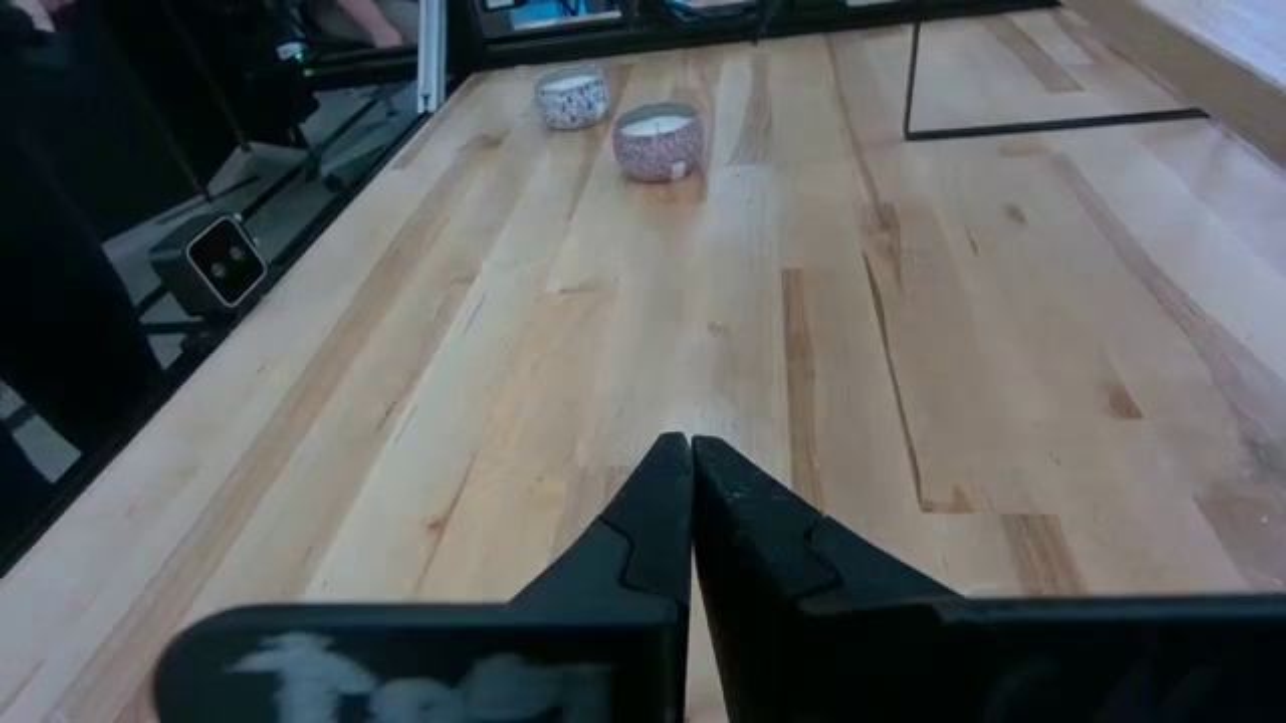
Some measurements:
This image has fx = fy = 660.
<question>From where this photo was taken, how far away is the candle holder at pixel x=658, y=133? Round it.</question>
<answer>Roughly 17 inches</answer>
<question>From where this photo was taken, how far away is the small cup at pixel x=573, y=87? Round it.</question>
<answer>Roughly 21 inches</answer>
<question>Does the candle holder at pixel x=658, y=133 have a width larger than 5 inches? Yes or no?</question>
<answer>No</answer>
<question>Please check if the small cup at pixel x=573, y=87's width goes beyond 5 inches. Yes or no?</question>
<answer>No</answer>
